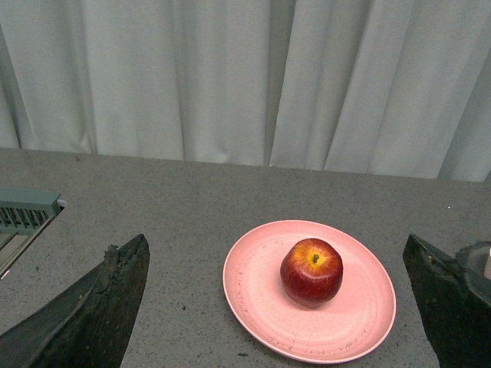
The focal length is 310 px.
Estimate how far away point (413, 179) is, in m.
0.711
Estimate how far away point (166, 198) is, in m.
0.598
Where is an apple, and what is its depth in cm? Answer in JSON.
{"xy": [311, 271], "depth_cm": 36.7}
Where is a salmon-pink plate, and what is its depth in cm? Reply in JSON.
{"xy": [340, 331], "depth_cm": 37.3}
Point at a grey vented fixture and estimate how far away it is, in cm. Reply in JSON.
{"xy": [28, 210], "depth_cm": 58.0}
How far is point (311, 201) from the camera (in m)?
0.612
